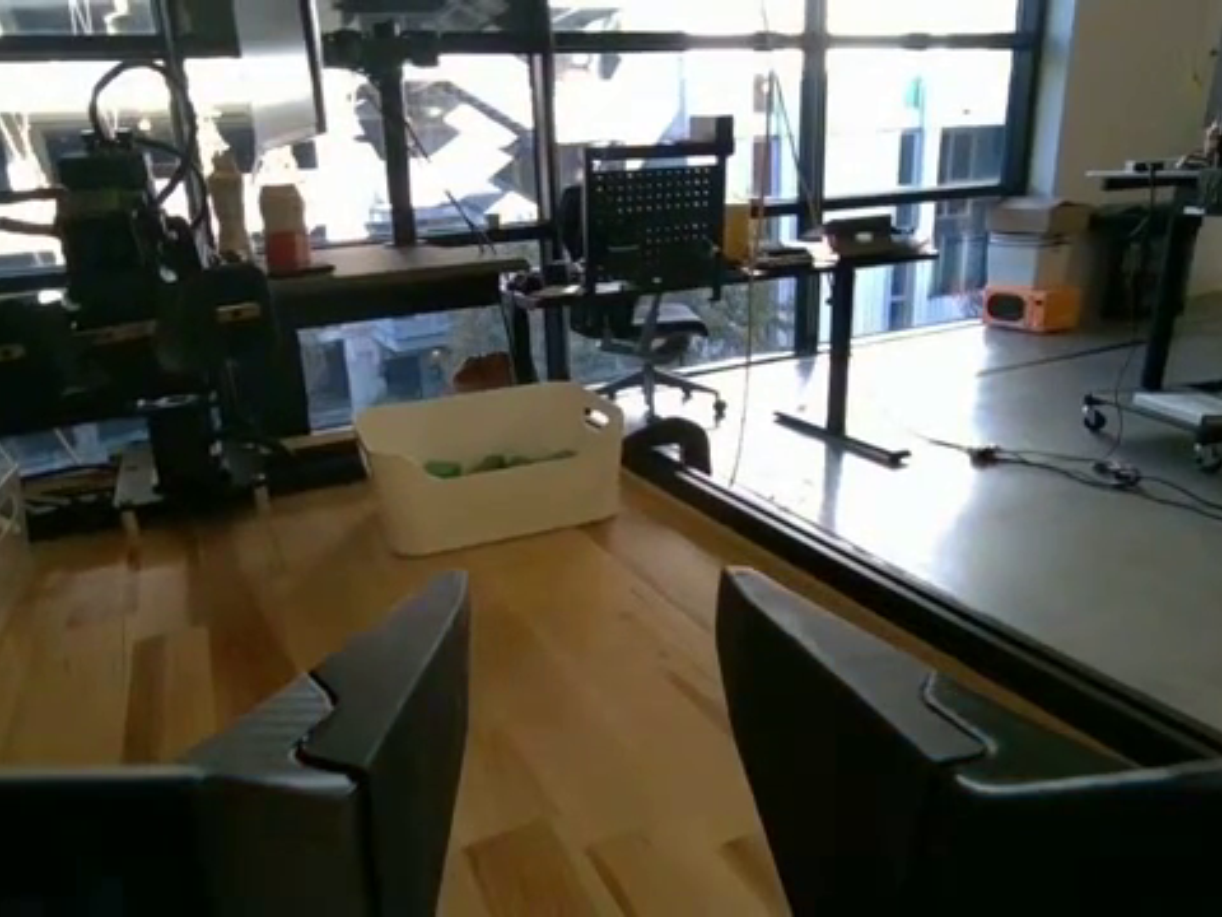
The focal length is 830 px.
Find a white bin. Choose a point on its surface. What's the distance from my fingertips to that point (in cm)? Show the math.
Where the fingertips would meet: pixel (607, 600), depth ≈ 10.9 cm
White bin: pixel (444, 513), depth ≈ 59.5 cm
Forward = object depth − fingertip depth = 59.5 − 10.9 = 48.6 cm
Right of the fingertips ≈ -7.0 cm
Down from the fingertips ≈ 2.0 cm
Distance = √(forward² + right² + down²) = √(48.6² + (-7.0)² + 2.0²) = 49.1 cm
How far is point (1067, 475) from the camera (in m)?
2.927
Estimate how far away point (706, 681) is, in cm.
43.0
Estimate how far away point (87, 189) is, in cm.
55.3
